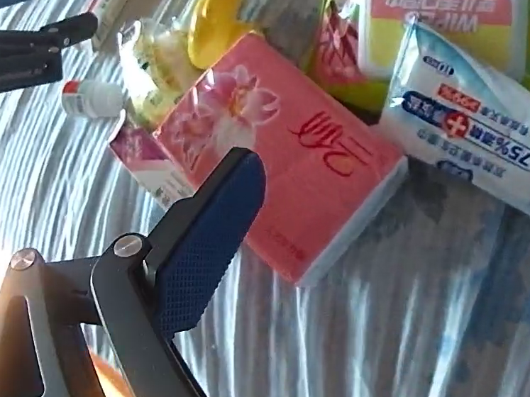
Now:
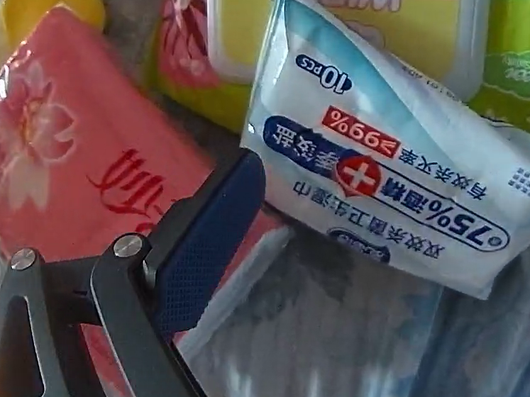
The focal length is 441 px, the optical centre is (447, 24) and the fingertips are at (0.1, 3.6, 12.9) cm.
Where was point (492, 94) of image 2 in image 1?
out of view
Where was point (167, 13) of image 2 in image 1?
[324, 40]
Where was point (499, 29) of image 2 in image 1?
out of view
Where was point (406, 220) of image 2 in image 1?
[483, 151]
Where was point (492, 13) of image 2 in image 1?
[528, 33]
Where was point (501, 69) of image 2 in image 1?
out of view
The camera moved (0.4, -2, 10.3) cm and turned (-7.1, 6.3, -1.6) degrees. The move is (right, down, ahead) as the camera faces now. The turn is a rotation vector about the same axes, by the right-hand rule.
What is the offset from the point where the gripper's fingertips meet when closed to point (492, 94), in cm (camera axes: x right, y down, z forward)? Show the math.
In image 1: out of view, so can't triangulate
Estimated depth ≈ 13.7 cm
Right of the camera = (x - centre x) · depth / focal length = (492 - 447) · 13.7 / 441 = 1.4 cm
Down from the camera = (y - centre y) · depth / focal length = (94 - 24) · 13.7 / 441 = 2.2 cm
From the fingertips = (right, down, depth) - fingertips = (1.4, 2.2, 13.7) - (0.1, 3.6, 12.9) = (1.3, -1.4, 0.8) cm
Would closing now pinch that exact spot? maybe
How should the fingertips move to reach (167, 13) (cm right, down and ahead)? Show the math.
In image 1: (324, 40)
Lens distortion: too large to triangulate
Estimated depth ≈ 14.1 cm
Right of the camera ≈ -10.5 cm
Down from the camera ≈ -0.4 cm
From the fingertips = (right, down, depth) - fingertips = (-10.5, -0.4, 14.1) - (0.1, 3.6, 12.9) = (-10.6, -4.0, 1.2) cm
Would closing now pinch that exact spot? no
